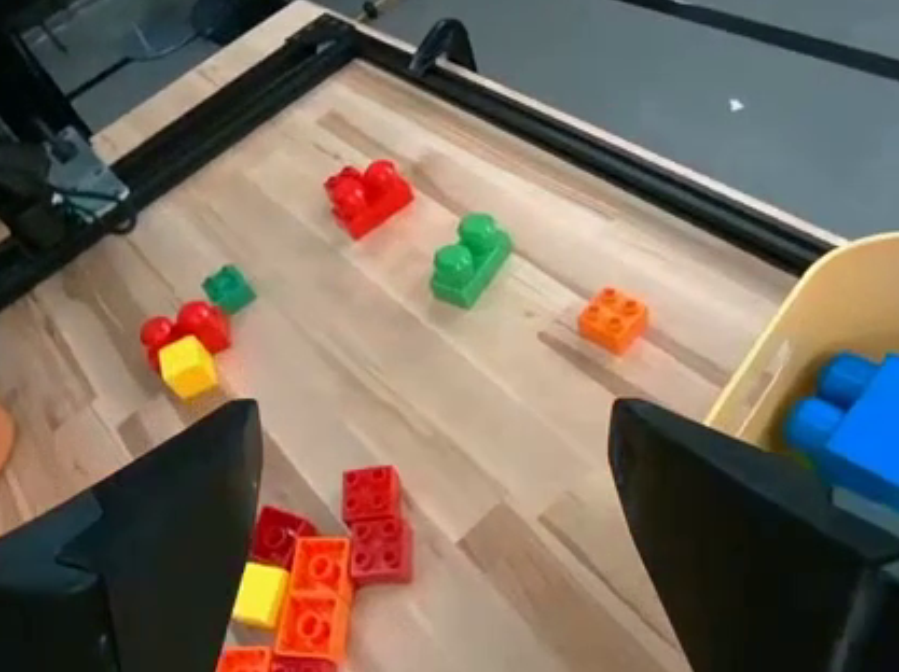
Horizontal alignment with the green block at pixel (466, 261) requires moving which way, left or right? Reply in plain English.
Right, no doubt.
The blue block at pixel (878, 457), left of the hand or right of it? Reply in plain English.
right
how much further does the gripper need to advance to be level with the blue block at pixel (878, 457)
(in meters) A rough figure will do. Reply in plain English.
Roughly 0.17m.
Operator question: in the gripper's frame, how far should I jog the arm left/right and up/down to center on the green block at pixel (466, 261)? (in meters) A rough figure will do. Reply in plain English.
The gripper should go 0.05m right and 0.09m down.
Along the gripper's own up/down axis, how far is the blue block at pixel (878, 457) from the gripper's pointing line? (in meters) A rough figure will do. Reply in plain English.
Shift 0.11m down to line up.
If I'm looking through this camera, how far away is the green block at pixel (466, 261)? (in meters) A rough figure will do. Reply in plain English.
0.49m, roughly.
